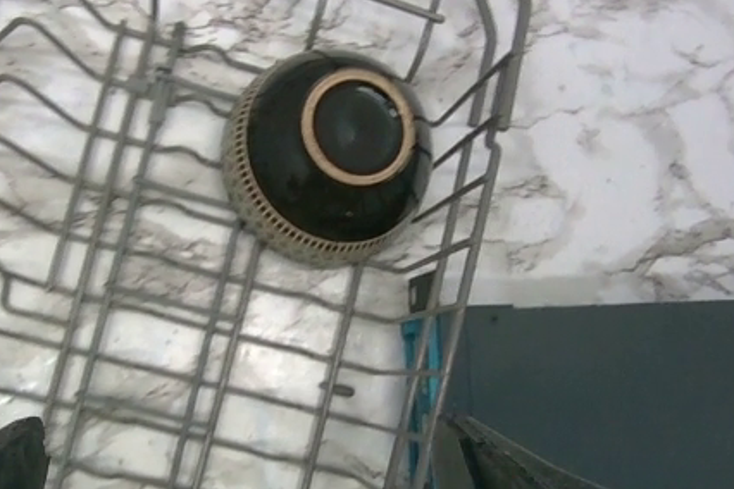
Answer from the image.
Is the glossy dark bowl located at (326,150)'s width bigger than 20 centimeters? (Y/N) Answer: N
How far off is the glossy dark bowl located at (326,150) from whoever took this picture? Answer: I'd estimate 0.308 meters.
